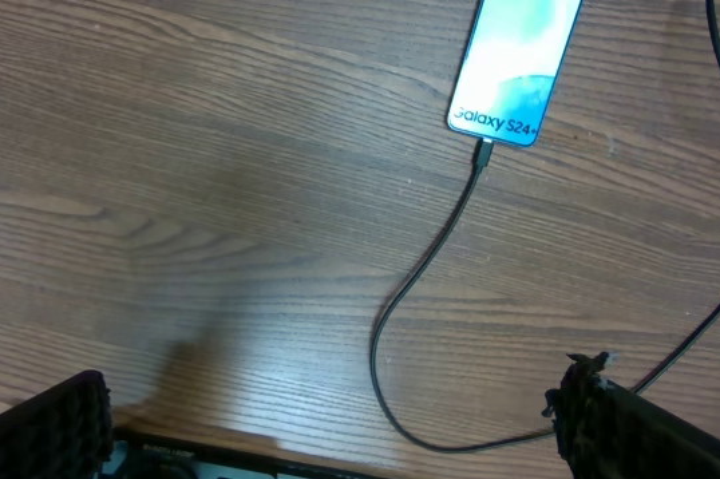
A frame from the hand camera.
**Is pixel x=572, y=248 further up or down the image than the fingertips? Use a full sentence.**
Pixel x=572, y=248 is further up in the image.

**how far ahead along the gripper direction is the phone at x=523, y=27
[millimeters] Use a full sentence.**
Moving straight along its axis, the tool tip reaches the level of the phone after 299 millimetres.

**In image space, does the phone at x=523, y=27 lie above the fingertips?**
Yes.

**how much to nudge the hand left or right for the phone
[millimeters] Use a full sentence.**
To line the gripper up with the phone, it needs to move 155 millimetres to the right.

